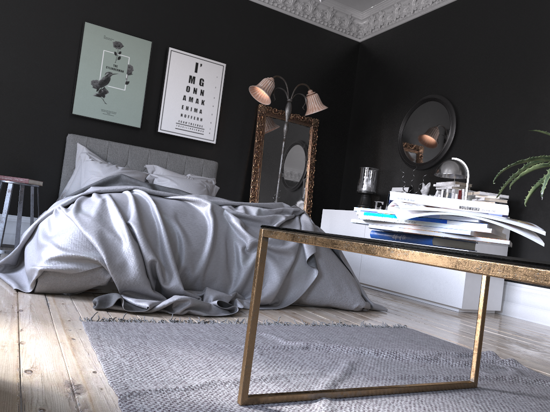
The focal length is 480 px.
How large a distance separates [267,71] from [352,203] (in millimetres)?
2218

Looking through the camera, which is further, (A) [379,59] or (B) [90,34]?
(A) [379,59]

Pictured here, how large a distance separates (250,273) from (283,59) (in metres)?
4.24

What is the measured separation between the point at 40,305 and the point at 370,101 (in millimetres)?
5516

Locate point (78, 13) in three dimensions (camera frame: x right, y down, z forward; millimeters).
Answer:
(-2212, -2277, 5365)

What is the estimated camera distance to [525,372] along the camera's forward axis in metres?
2.36

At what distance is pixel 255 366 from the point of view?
1883mm

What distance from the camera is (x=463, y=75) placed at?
5442 millimetres

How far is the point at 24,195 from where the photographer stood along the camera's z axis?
5.18 m

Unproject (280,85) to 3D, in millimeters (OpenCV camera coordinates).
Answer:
(79, -1814, 6639)

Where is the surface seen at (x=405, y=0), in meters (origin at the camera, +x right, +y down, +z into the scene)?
(1.75, -2.89, 6.40)

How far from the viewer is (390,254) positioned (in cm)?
97

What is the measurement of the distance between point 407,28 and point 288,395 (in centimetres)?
599

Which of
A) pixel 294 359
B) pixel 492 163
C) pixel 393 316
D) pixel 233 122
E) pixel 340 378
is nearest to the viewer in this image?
pixel 340 378

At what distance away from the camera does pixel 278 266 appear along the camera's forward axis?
3382 mm

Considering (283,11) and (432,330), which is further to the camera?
(283,11)

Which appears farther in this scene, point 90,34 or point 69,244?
point 90,34

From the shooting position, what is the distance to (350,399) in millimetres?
1645

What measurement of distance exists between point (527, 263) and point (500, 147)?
4690 millimetres

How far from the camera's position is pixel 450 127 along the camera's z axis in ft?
17.9

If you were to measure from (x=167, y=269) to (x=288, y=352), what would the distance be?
43.3 inches

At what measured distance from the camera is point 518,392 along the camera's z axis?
1.99m

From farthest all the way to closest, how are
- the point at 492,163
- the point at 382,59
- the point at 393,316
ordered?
the point at 382,59
the point at 492,163
the point at 393,316
